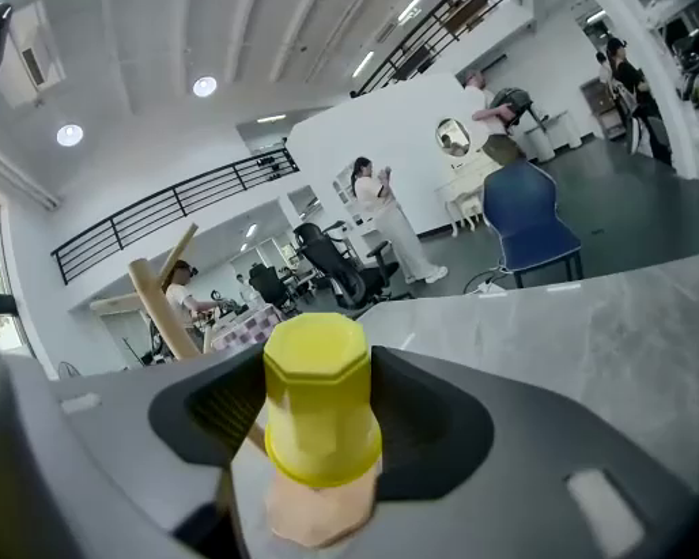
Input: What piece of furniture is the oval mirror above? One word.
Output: Table
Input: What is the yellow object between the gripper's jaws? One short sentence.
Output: It is an upside-down cup.
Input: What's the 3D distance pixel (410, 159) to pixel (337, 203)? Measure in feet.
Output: 6.6
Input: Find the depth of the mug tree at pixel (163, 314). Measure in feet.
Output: 0.5
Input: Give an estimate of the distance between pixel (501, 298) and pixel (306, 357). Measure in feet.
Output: 1.4
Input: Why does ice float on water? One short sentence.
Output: Ice floats because it is less dense than liquid water.
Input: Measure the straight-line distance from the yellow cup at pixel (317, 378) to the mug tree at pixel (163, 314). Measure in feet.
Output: 0.5
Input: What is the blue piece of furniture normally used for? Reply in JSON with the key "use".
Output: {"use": "sitting"}
